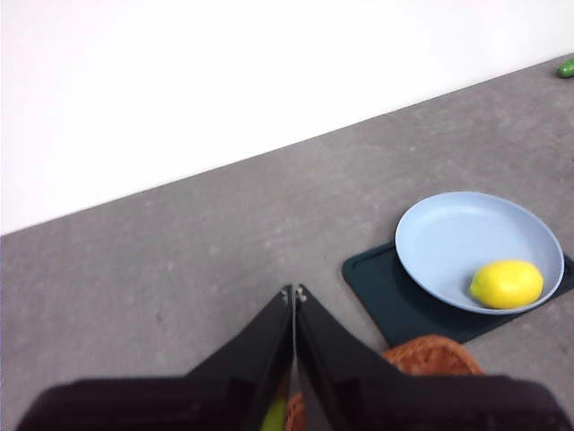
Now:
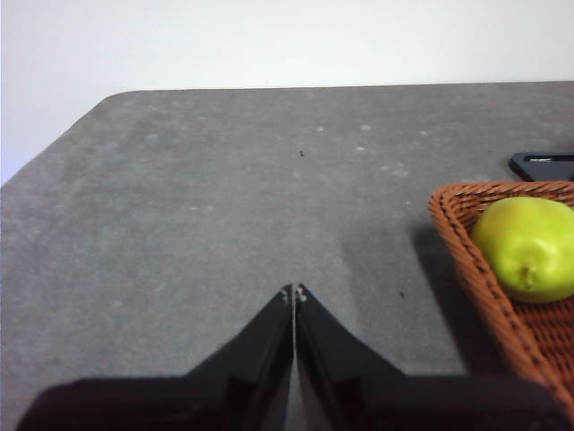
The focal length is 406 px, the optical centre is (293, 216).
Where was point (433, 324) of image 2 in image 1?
out of view
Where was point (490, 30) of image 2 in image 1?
[301, 99]
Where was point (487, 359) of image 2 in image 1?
out of view
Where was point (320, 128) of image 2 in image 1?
[171, 268]
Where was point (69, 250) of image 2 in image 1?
out of view
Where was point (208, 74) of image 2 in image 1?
[32, 216]
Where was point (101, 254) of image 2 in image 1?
out of view
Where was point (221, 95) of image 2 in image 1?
[55, 236]
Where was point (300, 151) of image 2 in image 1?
[158, 315]
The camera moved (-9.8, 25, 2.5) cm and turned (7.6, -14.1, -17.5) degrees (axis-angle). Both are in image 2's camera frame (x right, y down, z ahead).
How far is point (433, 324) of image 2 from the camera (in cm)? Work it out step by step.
Match in image 1: out of view, so can't triangulate
Estimated depth ≈ 29.0 cm
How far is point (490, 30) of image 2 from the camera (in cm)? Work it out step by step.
Match in image 1: (301, 99)
Lens distortion: small
Without the rotation = (301, 99) rotated by (-7.6, 14.1, 17.5) degrees = (428, 174)
Parallax in y = 174 - 30 = 144 px
Pixels from centre = 174 - 216 = -42 px
Depth = (focal length · move down - pixels from centre · move ahead) / parallax = (406 · 25 - (-42) · 2.5) / 144 = (10150 - (-105)) / 144 = 10255 / 144 = 71.2 cm
